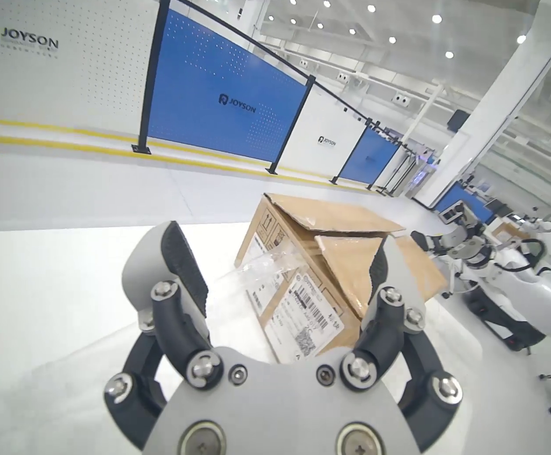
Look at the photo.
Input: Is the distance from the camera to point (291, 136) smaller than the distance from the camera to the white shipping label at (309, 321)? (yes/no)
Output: No.
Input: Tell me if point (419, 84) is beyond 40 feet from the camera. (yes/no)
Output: No.
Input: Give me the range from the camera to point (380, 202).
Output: Its depth is about 14 feet.
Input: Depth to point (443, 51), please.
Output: The camera is 18 feet from point (443, 51).
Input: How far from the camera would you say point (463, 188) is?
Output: Roughly 18 feet.
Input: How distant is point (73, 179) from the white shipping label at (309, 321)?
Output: Somewhere around 5 feet.
